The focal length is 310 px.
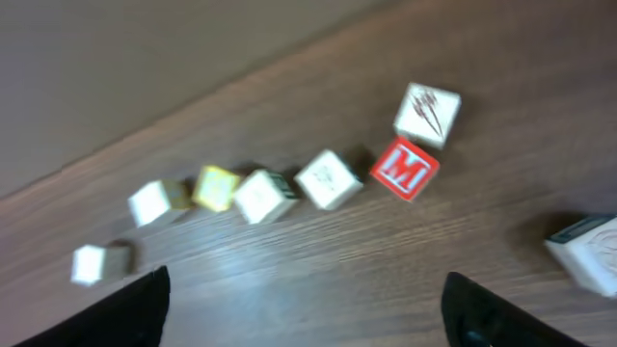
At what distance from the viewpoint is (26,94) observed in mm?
265

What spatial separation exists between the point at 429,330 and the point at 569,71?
186 mm

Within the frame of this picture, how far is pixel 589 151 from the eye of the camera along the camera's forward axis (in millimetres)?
185

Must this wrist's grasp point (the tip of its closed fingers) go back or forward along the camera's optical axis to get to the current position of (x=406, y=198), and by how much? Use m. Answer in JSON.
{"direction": "forward", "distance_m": 0.096}

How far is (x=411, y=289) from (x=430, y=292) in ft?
0.040

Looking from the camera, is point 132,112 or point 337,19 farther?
point 132,112

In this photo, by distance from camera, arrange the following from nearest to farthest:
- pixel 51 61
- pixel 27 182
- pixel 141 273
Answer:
pixel 51 61, pixel 141 273, pixel 27 182

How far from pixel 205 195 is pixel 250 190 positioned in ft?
0.126

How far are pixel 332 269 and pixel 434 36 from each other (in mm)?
183

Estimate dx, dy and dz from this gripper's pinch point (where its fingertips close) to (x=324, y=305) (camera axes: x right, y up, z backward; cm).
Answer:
(1.4, -6.3, -13.6)

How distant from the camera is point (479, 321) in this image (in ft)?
0.245

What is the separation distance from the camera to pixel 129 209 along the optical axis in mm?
306

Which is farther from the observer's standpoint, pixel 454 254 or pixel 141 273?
pixel 141 273

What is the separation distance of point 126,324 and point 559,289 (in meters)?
0.225

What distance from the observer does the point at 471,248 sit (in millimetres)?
202

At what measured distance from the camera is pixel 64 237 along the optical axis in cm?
33.6

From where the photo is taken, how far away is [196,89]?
0.283 metres

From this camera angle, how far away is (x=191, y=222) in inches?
10.95

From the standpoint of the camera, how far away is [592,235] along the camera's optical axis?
16.2cm

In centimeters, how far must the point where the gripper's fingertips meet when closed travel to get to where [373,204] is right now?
14.0

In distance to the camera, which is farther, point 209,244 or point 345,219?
point 209,244

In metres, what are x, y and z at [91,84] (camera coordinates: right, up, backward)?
(-0.185, 0.076, -0.268)

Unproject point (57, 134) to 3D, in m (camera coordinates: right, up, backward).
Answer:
(-0.248, 0.038, -0.309)

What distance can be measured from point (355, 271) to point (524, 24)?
201 millimetres

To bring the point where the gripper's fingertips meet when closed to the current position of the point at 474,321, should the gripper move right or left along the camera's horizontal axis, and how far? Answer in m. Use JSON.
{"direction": "right", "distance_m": 0.042}

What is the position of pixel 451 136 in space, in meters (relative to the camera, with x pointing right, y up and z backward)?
(0.099, 0.024, -0.212)

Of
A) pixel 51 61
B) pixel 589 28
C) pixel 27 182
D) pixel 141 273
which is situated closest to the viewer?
pixel 589 28
